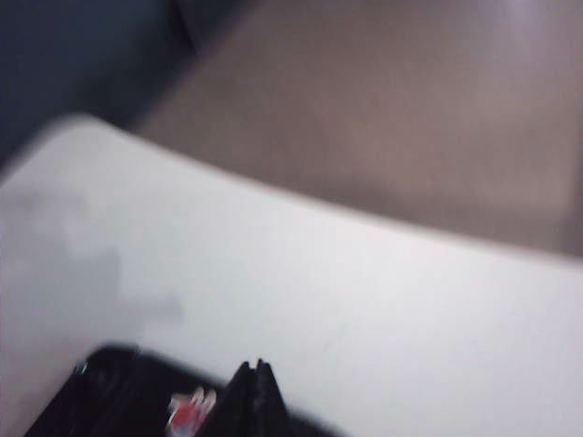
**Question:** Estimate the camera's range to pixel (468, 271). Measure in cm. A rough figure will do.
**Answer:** About 35 cm.

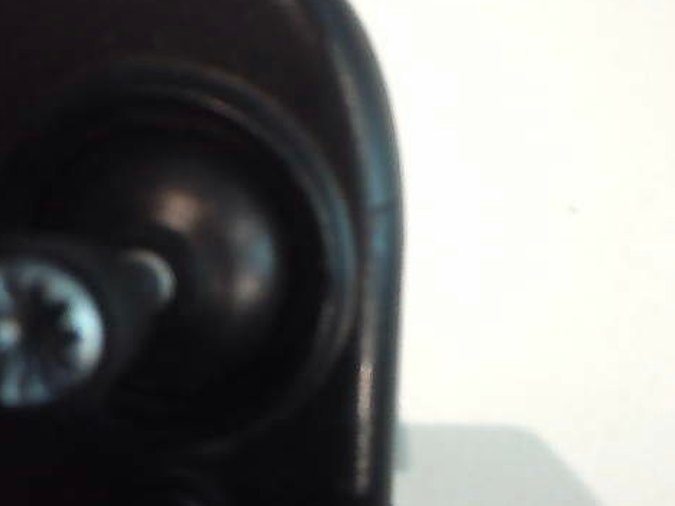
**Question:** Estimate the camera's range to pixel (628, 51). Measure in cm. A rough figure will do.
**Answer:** About 8 cm.

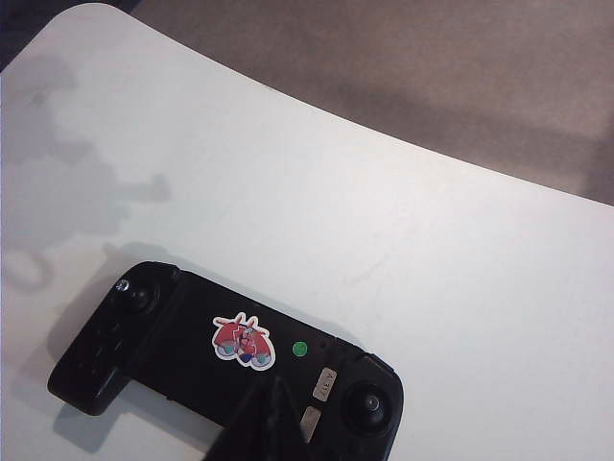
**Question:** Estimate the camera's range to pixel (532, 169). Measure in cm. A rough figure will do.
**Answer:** About 121 cm.

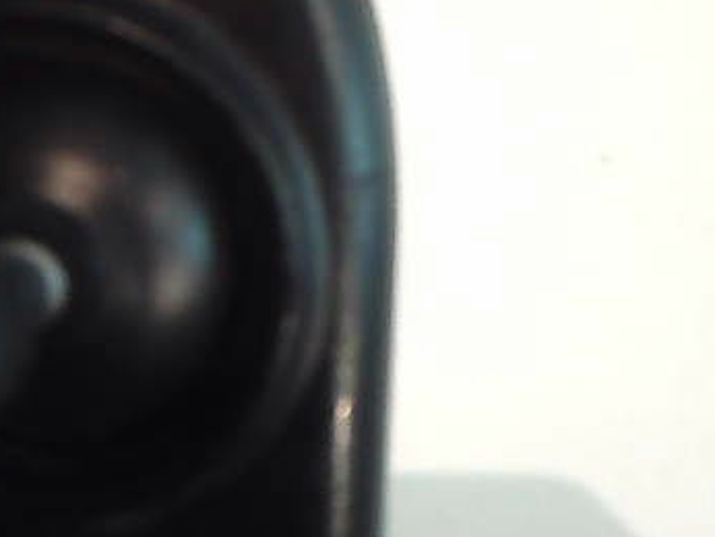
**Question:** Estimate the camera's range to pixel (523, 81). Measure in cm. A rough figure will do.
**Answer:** About 9 cm.

